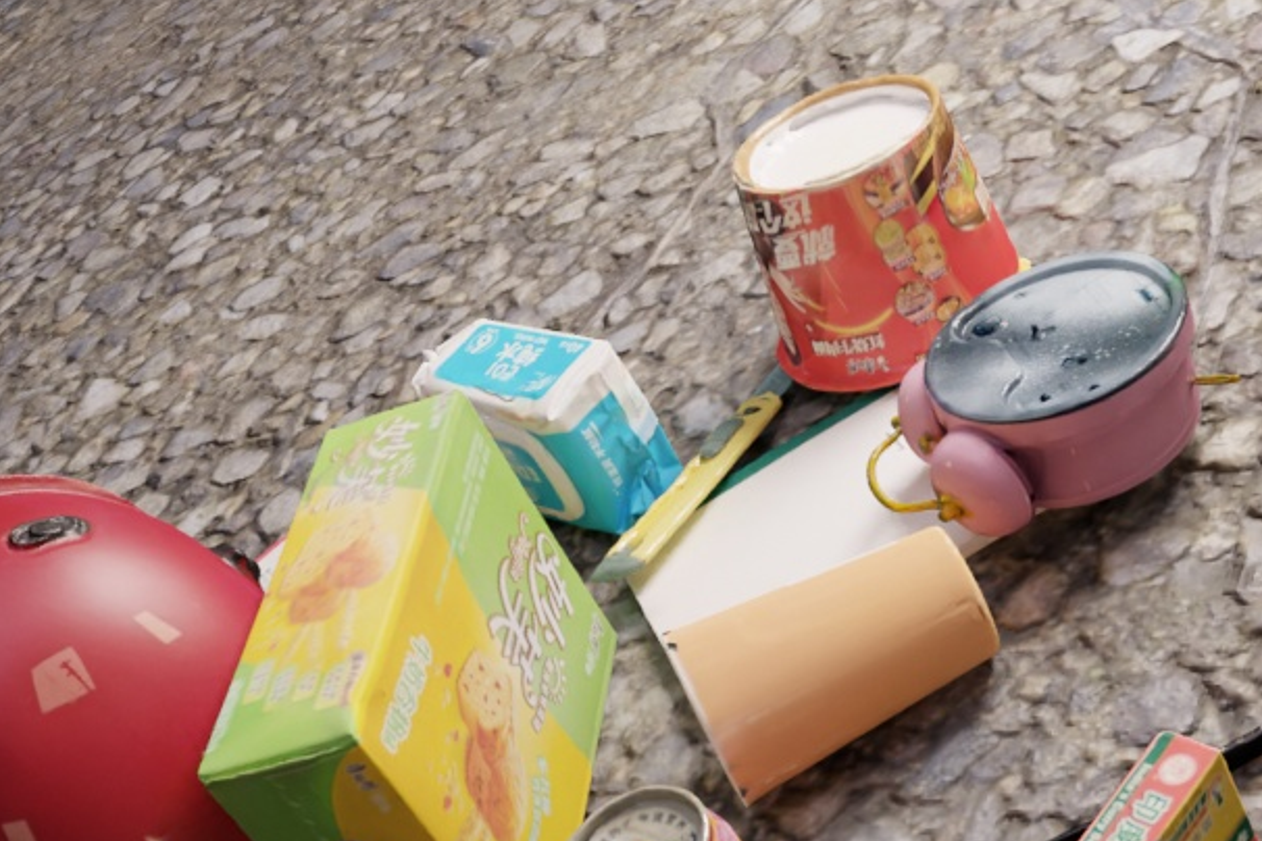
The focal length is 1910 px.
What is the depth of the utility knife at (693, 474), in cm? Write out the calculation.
Opposite edges: (788, 375), (607, 583)
Actual size parallel to the image plane ≈ 13.8 cm
Apparent size = sqrt((788 - 607)^2 + (583 - 375)^2) = 276 px
Depth = focal length * actual size / apparent size = 1910 * 13.8 / 276 = 95.5 cm
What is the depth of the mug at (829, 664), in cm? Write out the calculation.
Opposite edges: (699, 723), (975, 581)
Actual size parallel to the image plane ≈ 12.6 cm
Apparent size = sqrt((975 - 699)^2 + (723 - 581)^2) = 310 px
Depth = focal length * actual size / apparent size = 1910 * 12.6 / 310 = 77.6 cm
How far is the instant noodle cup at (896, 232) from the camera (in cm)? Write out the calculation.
Opposite edges: (766, 118), (899, 382)
Actual size parallel to the image plane ≈ 14.7 cm
Apparent size = sqrt((899 - 766)^2 + (382 - 118)^2) = 296 px
Depth = focal length * actual size / apparent size = 1910 * 14.7 / 296 = 94.9 cm
